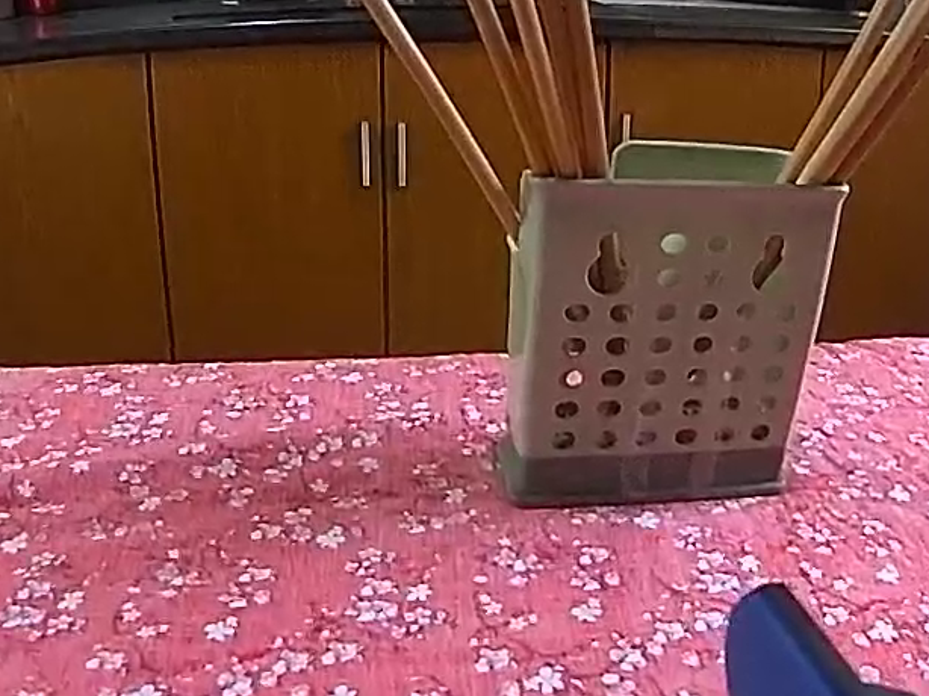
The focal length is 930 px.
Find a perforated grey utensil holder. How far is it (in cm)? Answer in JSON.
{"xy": [658, 369], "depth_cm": 36.7}
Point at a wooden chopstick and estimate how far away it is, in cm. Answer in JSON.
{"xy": [398, 35], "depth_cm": 30.3}
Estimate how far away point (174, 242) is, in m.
1.57
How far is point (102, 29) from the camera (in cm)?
147.8
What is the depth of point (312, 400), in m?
0.48
